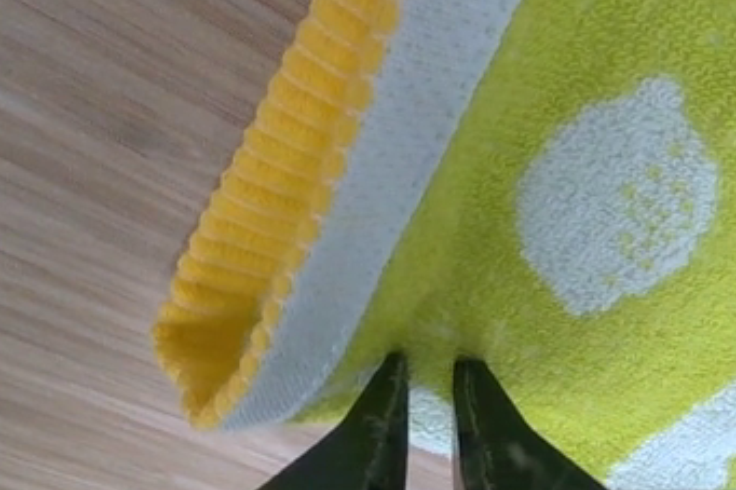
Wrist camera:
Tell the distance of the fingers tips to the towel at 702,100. 66 millimetres.
